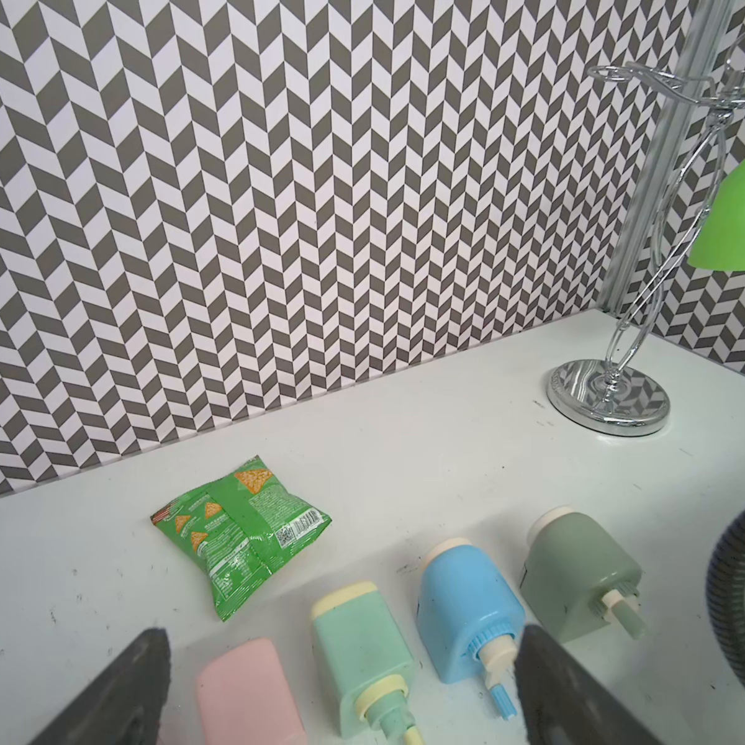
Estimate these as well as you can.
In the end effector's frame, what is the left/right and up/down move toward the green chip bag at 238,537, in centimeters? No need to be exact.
left 7 / down 19

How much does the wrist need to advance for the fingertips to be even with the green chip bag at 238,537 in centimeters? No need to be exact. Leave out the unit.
23

